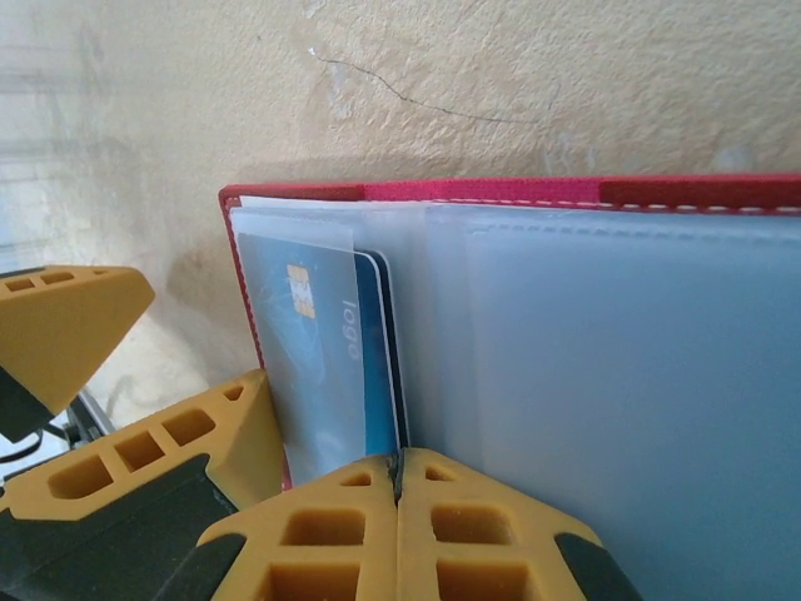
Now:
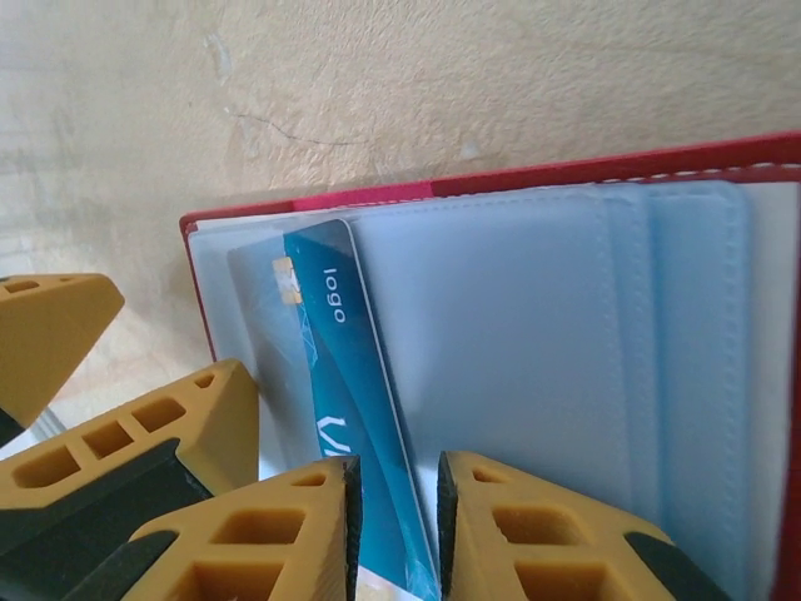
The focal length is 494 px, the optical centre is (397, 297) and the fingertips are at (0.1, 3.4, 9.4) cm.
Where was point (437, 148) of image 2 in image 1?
[666, 148]
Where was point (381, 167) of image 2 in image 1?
[552, 161]
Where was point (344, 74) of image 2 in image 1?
[515, 18]
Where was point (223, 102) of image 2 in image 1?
[308, 39]
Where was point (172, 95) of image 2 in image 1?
[235, 24]
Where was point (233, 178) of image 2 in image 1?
[309, 142]
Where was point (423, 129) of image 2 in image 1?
[647, 116]
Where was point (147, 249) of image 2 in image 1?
[182, 208]
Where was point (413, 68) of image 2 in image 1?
[651, 18]
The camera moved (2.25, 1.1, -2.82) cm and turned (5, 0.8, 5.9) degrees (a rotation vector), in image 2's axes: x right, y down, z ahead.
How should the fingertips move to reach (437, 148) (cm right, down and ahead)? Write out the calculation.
In image 1: (666, 148)
Lens distortion: small
Without the rotation = (666, 148) rotated by (-5, -0.8, -5.9) degrees = (637, 169)
Parallax in x = 637 − 437 = 200 px
Pixels from centre = 637 − 397 = 240 px
Depth = (focal length × move right − pixels from centre × move ahead) ÷ parallax = (494 × 2.25 − 240 × (-2.82)) ÷ 200 = (1111.5 − (-676.8)) ÷ 200 = 1788.3 ÷ 200 = 8.9 cm
Right of the camera = (x − centre x) × depth ÷ focal length = (437 − 397) × 8.9 ÷ 494 = 0.7 cm
Down from the camera = (y − centre y) × depth ÷ focal length = (148 − 297) × 8.9 ÷ 494 = -2.7 cm
Offset = (right, down, depth) − fingertips = (0.7, -2.7, 8.9) − (0.1, 3.4, 9.4) = (0.6, -6.1, -0.5) cm
If I closed now, would that point be between the fingertips? no
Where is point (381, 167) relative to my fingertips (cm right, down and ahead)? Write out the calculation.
In image 1: (552, 161)
Lens distortion: small
Without the rotation = (552, 161) rotated by (-5, -0.8, -5.9) degrees = (529, 192)
Parallax in x = 529 − 381 = 148 px
Pixels from centre = 529 − 397 = 132 px
Depth = (focal length × move right − pixels from centre × move ahead) ÷ parallax = (494 × 2.25 − 132 × (-2.82)) ÷ 148 = (1111.5 − (-372.24)) ÷ 148 = 1483.74 ÷ 148 = 10.0 cm
Right of the camera = (x − centre x) × depth ÷ focal length = (381 − 397) × 10.0 ÷ 494 = -0.3 cm
Down from the camera = (y − centre y) × depth ÷ focal length = (167 − 297) × 10.0 ÷ 494 = -2.6 cm
Offset = (right, down, depth) − fingertips = (-0.3, -2.6, 10.0) − (0.1, 3.4, 9.4) = (-0.4, -6.0, 0.6) cm
If I closed now, would that point be between the fingertips? no
